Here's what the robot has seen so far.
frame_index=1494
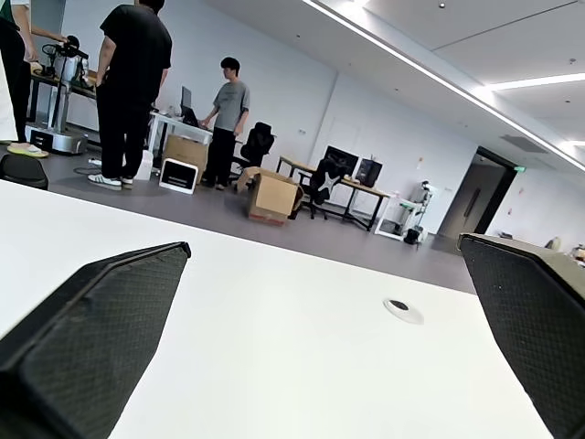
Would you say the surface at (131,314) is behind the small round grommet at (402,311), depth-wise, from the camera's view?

no

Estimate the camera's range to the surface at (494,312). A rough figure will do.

~80 mm

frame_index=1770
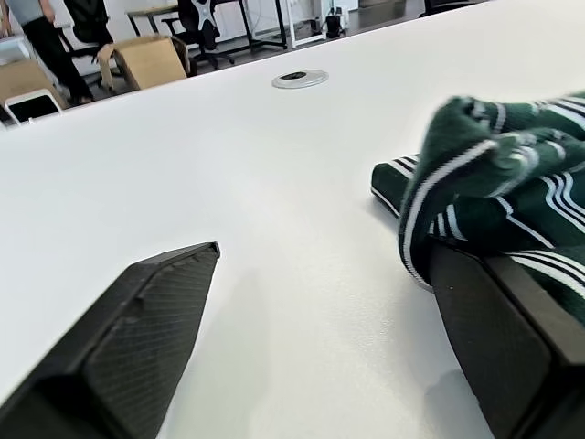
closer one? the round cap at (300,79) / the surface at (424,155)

the surface at (424,155)

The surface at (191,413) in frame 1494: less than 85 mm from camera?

no

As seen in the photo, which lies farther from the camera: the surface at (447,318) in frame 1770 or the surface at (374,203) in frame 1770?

the surface at (374,203) in frame 1770

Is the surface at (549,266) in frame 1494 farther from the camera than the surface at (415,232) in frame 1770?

no

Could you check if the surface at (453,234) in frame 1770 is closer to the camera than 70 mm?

no

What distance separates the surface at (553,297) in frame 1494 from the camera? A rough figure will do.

~60 mm

